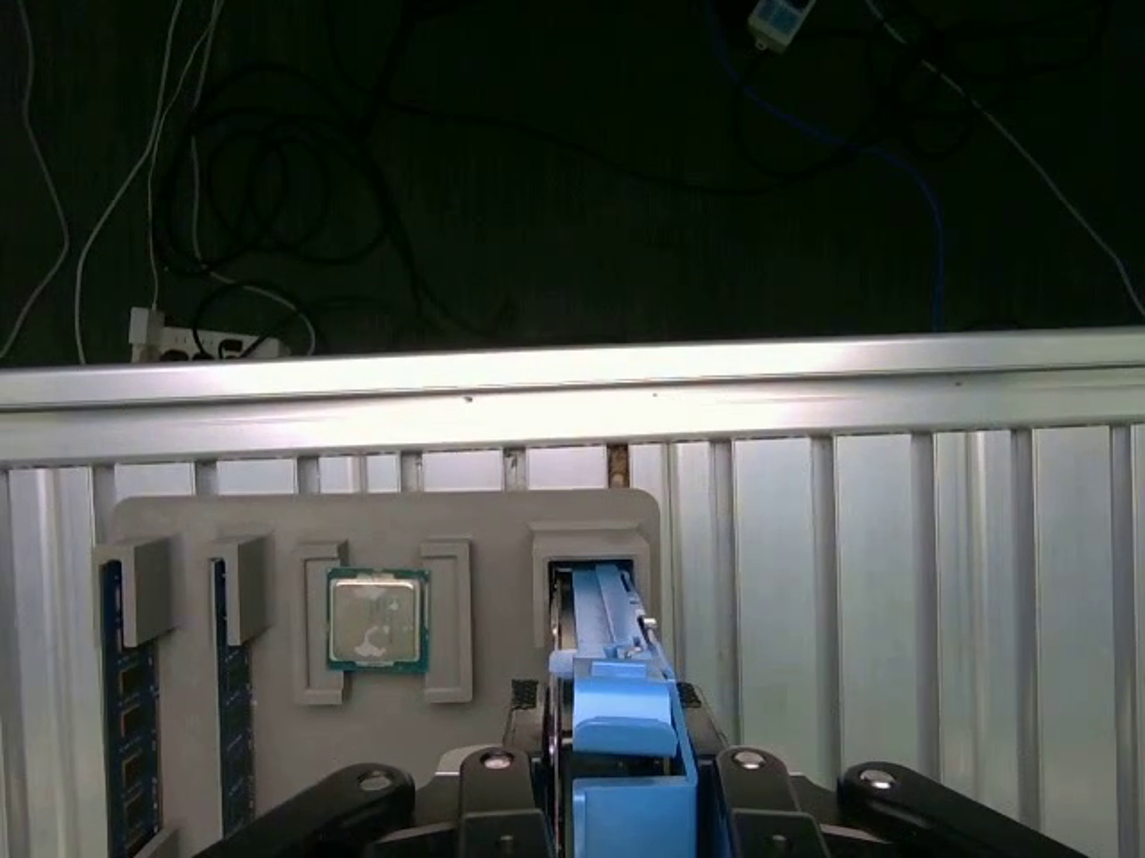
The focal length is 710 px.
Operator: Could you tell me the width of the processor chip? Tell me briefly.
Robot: That'd be about 3.6 cm.
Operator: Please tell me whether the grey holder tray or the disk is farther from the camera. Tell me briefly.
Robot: Farther: the grey holder tray
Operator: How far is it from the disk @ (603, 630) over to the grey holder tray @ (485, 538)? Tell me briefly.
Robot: My estimate is 10.4 cm.
